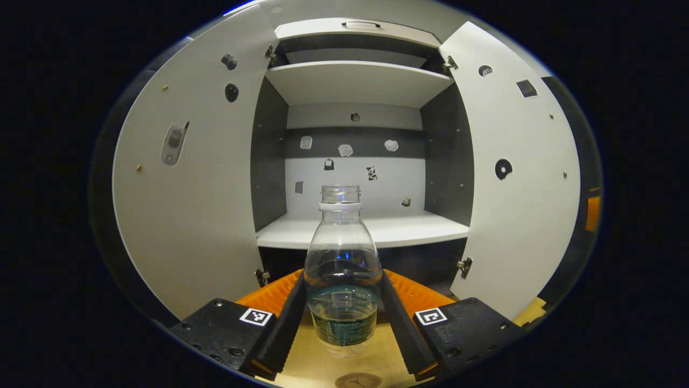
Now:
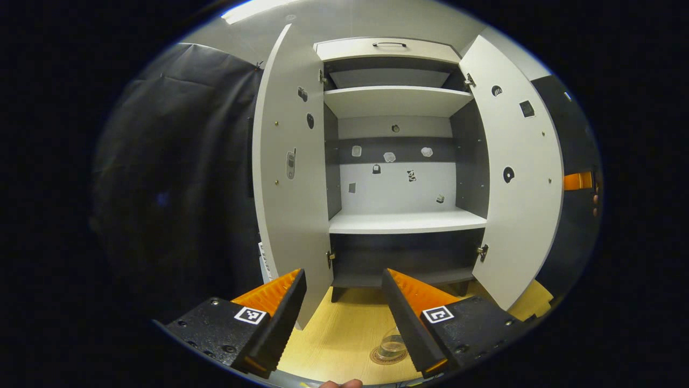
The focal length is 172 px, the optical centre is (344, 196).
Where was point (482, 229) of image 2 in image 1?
[463, 240]
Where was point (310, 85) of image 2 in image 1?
[248, 55]
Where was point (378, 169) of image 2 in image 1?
[331, 165]
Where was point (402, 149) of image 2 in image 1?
[362, 142]
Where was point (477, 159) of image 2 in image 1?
[453, 154]
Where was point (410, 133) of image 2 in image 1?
[373, 124]
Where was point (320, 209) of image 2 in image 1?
[238, 213]
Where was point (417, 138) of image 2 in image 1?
[380, 129]
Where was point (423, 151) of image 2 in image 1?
[387, 144]
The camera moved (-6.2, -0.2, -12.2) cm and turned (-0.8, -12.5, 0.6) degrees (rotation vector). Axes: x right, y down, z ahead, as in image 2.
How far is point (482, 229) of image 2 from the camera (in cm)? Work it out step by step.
In image 1: (463, 240)
Lens distortion: too large to triangulate
Depth by eye ≈ 38.2 cm
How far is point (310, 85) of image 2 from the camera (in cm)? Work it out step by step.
In image 1: (248, 55)
Lens distortion: too large to triangulate
Depth by eye ≈ 32.3 cm
